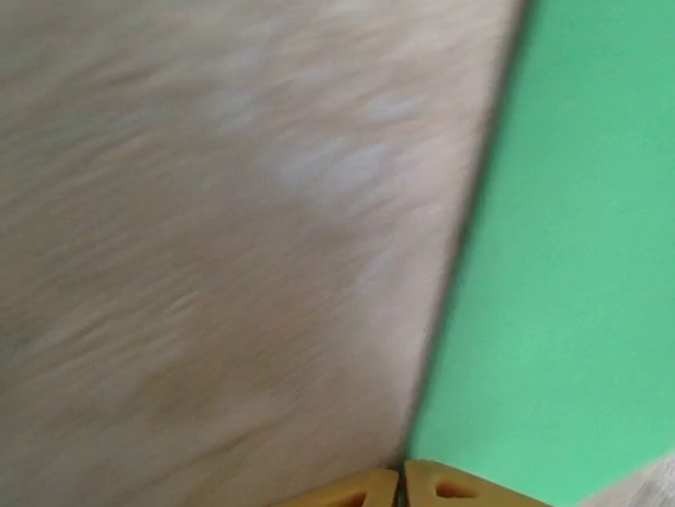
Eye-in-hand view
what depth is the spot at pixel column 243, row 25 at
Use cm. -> 4.8 cm from the camera.
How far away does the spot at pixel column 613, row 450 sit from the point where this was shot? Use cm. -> I'd say 15.9 cm.
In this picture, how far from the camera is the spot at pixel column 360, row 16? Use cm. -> About 5.3 cm.
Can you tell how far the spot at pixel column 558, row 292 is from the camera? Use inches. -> The depth is 3.9 in.
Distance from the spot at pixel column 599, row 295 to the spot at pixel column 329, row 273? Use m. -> Just about 0.065 m.
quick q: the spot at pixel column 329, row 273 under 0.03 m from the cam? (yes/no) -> no
